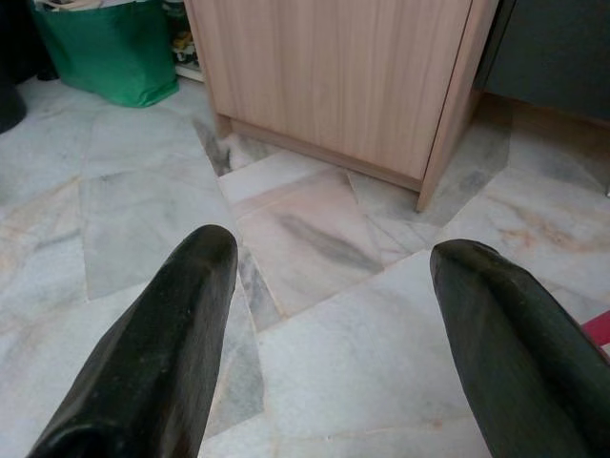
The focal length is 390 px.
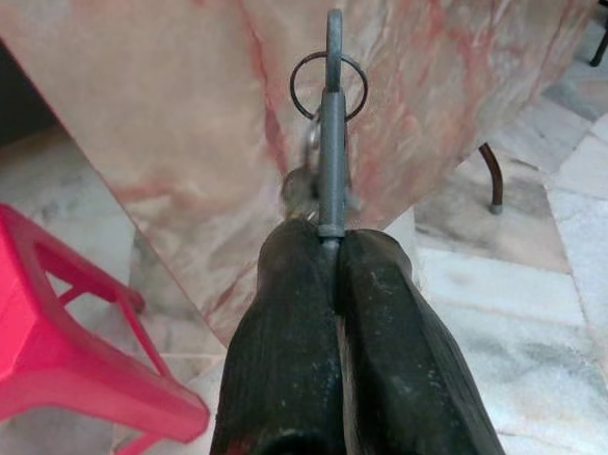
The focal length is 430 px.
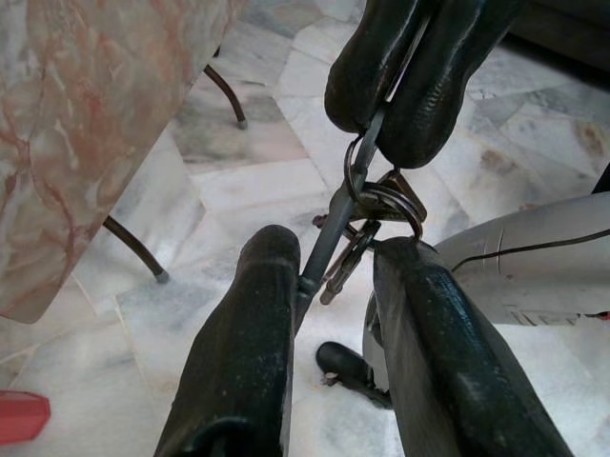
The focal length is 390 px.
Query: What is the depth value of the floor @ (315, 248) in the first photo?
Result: 802 mm
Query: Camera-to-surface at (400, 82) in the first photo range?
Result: 675 mm
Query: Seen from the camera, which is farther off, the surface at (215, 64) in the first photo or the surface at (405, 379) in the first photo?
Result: the surface at (215, 64) in the first photo
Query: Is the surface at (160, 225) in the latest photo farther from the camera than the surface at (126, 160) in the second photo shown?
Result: yes
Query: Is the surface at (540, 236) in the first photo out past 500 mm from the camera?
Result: yes
